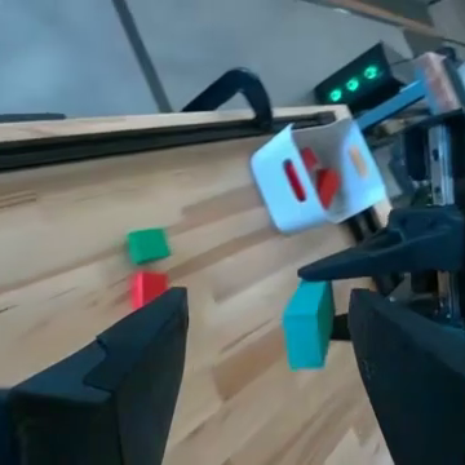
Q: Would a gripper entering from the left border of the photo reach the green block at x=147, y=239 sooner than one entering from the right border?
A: yes
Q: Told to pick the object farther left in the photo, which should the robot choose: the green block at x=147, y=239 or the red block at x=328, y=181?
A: the green block
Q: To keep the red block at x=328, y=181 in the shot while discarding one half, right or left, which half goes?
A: left
